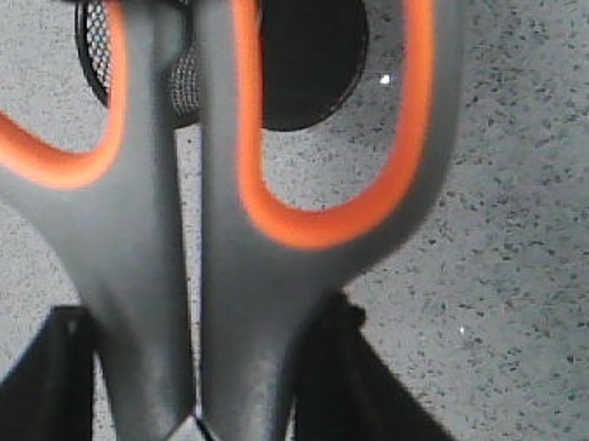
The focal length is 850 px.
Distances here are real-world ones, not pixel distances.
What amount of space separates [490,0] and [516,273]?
0.358 feet

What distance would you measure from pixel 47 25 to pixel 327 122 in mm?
190

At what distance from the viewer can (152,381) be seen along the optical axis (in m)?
0.116

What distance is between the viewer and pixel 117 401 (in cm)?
11.9

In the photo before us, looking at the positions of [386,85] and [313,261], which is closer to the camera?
[313,261]

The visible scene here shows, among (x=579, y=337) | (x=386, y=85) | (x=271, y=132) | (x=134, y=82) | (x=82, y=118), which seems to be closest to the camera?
(x=134, y=82)

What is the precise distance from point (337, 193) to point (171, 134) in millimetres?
282

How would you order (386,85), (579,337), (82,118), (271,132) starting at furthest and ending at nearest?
(82,118)
(271,132)
(386,85)
(579,337)

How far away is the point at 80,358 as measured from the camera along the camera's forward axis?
0.099 metres

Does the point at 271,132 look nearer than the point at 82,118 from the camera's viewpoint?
Yes

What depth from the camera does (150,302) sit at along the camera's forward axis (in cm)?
11.2

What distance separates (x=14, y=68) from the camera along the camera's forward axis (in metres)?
0.485

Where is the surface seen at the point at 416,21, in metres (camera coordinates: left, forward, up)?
(-0.015, 0.104, 0.024)

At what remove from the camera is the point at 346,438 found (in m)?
0.092

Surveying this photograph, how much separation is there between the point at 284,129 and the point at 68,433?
309 mm

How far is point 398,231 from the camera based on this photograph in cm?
10.8

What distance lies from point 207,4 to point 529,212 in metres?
0.268

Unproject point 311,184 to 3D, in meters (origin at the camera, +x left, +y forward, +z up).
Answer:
(-0.008, 0.392, 0.016)

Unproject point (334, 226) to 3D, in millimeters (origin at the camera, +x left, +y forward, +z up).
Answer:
(-5, 108, -1)

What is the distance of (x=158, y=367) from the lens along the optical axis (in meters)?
0.115

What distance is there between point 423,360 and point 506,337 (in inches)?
1.42

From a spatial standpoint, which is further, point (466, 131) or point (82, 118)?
point (82, 118)

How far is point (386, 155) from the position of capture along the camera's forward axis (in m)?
0.374
